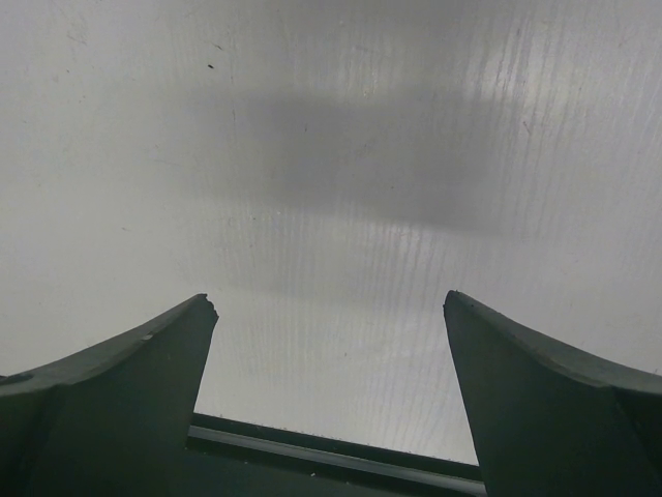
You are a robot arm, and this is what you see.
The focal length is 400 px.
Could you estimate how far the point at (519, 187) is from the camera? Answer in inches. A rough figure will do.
7 inches
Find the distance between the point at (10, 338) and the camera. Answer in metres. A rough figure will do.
0.28 metres
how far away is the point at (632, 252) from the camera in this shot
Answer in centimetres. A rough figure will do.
17 centimetres
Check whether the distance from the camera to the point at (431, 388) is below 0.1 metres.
No
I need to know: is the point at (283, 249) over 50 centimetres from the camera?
No
